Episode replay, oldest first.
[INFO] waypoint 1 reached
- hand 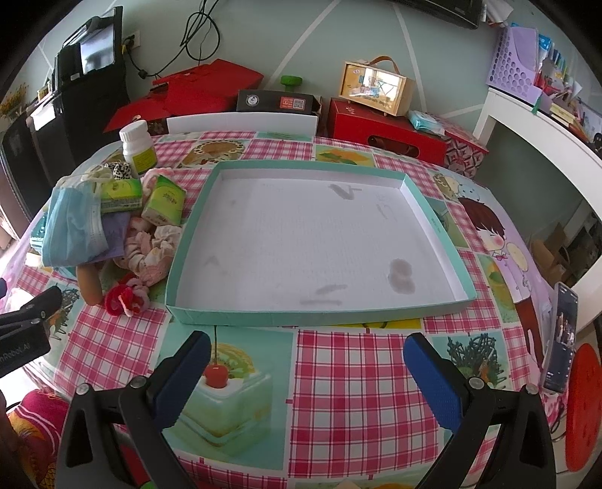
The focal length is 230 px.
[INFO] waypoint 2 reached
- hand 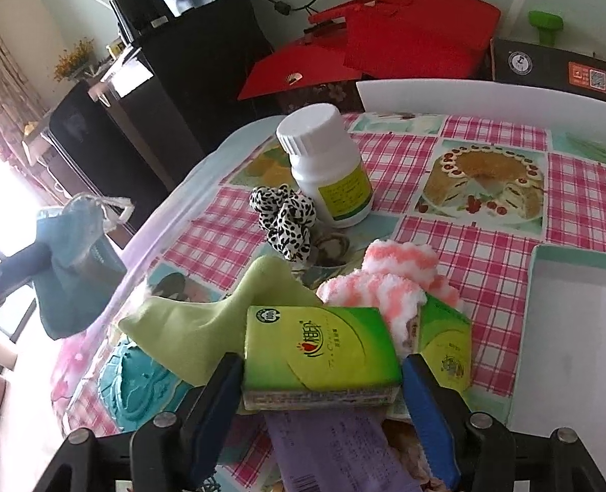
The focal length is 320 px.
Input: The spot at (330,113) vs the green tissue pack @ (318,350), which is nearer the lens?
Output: the green tissue pack @ (318,350)
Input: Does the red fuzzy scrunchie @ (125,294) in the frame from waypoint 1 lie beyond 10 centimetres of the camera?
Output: yes
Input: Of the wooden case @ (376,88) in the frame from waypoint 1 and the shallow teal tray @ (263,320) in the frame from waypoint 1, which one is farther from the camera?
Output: the wooden case
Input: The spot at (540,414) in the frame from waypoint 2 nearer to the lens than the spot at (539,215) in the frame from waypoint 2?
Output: yes
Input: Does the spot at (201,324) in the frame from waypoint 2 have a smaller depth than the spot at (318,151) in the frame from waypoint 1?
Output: yes
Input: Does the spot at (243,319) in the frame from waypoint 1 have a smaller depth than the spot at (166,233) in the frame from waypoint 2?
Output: yes
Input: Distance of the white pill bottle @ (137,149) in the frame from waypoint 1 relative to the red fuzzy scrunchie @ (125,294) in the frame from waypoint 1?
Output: 26.1 centimetres
